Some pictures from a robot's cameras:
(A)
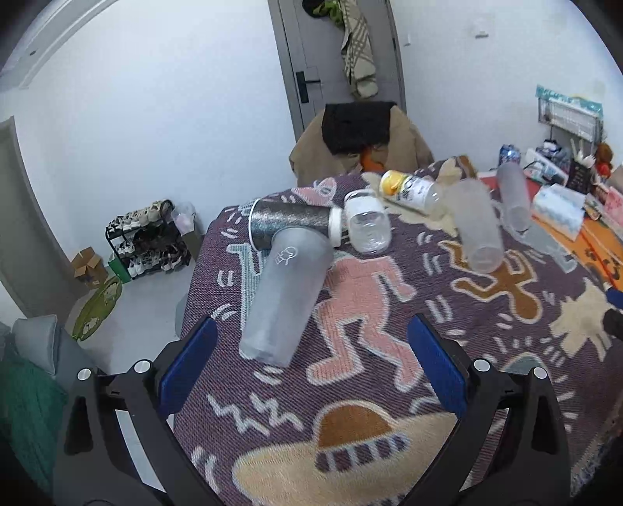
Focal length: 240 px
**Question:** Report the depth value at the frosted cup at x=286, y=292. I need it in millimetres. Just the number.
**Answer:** 256

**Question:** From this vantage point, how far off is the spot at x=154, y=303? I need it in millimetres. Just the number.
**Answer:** 1410

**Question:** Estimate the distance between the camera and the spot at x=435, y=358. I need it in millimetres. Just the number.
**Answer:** 79

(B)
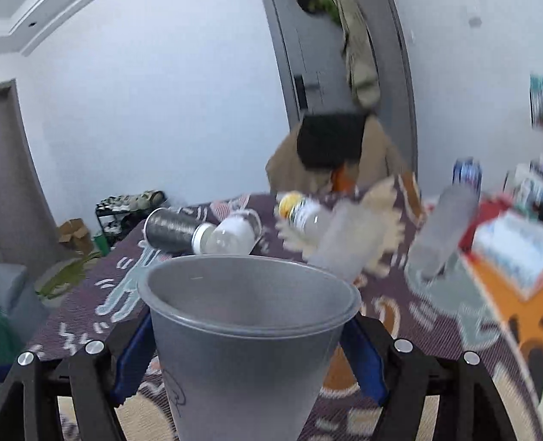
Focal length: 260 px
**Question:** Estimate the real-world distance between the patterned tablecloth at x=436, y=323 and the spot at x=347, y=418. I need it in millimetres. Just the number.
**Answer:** 152

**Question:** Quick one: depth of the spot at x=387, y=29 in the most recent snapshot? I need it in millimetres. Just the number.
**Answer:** 1284

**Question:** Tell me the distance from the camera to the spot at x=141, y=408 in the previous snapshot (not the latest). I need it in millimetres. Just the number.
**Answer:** 44

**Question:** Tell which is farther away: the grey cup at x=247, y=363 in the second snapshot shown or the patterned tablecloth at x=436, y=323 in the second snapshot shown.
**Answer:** patterned tablecloth

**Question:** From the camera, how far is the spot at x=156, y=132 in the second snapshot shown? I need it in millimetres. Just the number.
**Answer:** 1745

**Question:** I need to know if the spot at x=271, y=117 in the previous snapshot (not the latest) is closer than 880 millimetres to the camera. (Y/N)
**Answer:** N

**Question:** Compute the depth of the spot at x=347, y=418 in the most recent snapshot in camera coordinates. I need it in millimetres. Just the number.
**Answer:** 176

